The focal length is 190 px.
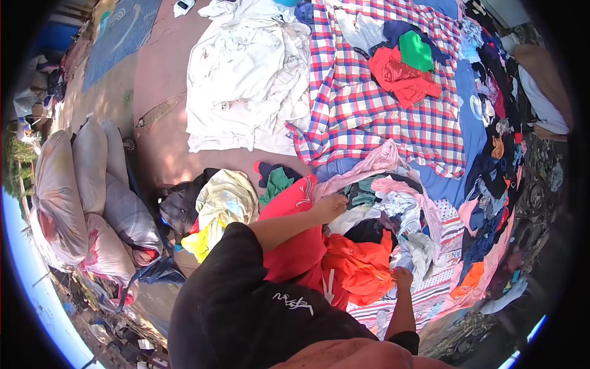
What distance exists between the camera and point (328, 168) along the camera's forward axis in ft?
3.733

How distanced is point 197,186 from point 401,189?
1281 mm

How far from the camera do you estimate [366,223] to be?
3.388 ft

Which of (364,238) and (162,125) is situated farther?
(162,125)

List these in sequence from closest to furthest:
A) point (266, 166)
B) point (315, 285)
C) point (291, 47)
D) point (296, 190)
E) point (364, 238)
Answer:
1. point (315, 285)
2. point (296, 190)
3. point (291, 47)
4. point (364, 238)
5. point (266, 166)

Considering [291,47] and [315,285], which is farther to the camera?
[291,47]

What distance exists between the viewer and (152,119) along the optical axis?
1188mm

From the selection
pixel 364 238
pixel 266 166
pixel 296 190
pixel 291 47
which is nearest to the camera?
pixel 296 190

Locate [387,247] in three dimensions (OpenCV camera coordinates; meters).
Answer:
(0.561, 0.421, 0.938)

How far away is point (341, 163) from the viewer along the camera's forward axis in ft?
3.617

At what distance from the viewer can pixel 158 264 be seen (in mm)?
1087

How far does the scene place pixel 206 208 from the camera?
42.24 inches

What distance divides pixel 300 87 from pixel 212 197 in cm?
84.8

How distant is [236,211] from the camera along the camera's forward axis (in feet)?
3.580

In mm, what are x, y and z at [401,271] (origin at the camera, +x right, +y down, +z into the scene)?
(430, 376, 570)

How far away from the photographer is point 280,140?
1.123m

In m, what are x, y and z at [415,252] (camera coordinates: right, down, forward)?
(0.791, 0.492, 0.934)

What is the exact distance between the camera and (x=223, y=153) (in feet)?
3.909

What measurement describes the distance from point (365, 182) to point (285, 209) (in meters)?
0.575

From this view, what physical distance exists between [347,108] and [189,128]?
1061 mm

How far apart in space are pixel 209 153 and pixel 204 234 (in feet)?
1.805

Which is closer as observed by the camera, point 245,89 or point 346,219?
point 245,89

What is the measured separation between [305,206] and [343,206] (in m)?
0.141
